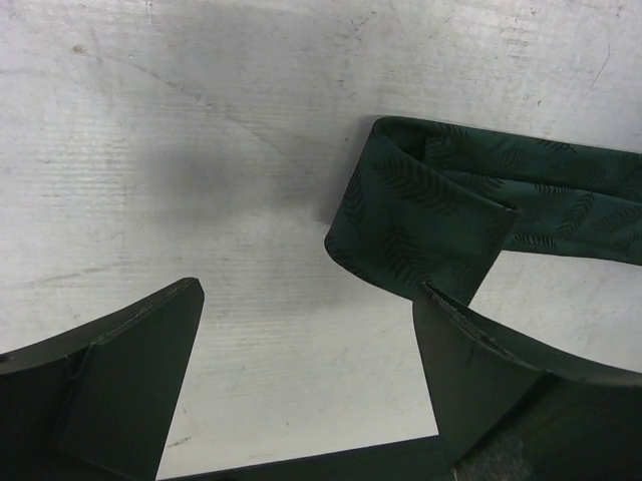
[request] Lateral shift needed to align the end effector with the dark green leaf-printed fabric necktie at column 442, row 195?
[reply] Close to 5 centimetres to the right.
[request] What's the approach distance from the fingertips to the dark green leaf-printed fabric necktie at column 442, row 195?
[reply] Close to 3 centimetres.
